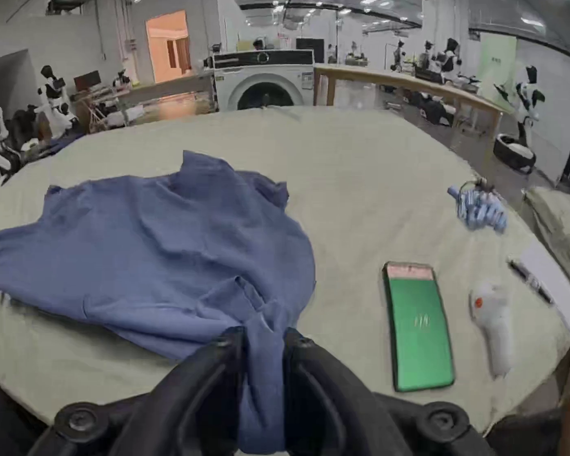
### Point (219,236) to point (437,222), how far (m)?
~0.377 metres

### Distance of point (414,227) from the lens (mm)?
~361 millimetres

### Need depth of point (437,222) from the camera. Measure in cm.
~37.4 centimetres

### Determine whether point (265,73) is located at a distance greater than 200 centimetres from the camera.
no

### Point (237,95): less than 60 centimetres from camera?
no

